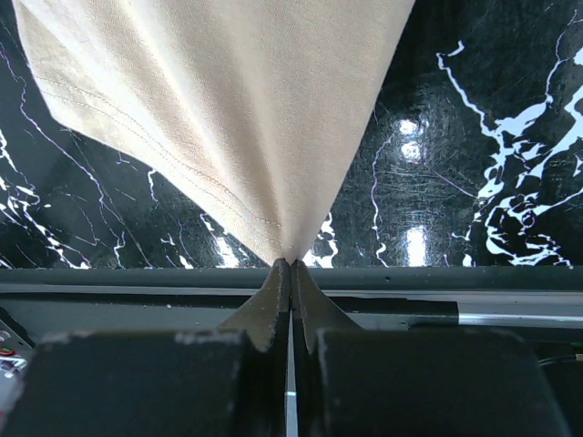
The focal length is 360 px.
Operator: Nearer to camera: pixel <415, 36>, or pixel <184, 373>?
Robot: pixel <184, 373>
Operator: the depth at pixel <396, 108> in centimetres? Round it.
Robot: about 16 centimetres
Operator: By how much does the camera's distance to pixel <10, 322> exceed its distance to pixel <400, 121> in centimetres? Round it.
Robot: about 22 centimetres
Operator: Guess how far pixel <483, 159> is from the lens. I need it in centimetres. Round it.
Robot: about 17 centimetres
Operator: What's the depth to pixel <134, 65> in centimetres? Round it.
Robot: about 17 centimetres
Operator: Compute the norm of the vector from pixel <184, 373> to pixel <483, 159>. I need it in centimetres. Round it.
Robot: about 17 centimetres
